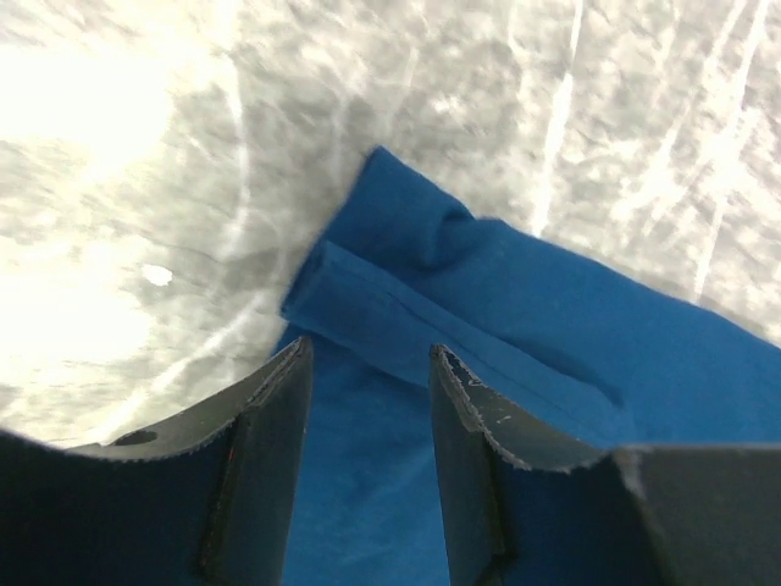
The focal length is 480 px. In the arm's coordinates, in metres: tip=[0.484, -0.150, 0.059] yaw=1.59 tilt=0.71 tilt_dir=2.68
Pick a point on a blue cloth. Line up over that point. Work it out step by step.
Blue cloth: pixel (614, 360)
Where the gripper would land: (339, 319)
Offset right in the picture ≈ 0.140 m
Offset up in the picture ≈ -0.037 m
Picture right, in the arm's axes = (cos(yaw), sin(yaw)) = (cos(1.59), sin(1.59)) = (-0.019, 1.000)
Picture up, in the arm's axes = (-sin(yaw), cos(yaw)) = (-1.000, -0.019)
Move = offset right × picture right + offset up × picture up = 0.140 × (-0.019, 1.000) + (-0.037) × (-1.000, -0.019) = (0.034, 0.141) m
Target = tip + move = (0.484, -0.150) + (0.034, 0.141) = (0.518, -0.009) m
Length of the move = √(0.034² + 0.141²) = 0.145 m
Lined up before the move (within 0.02 m)? 0.145 ≥ 0.02, so no
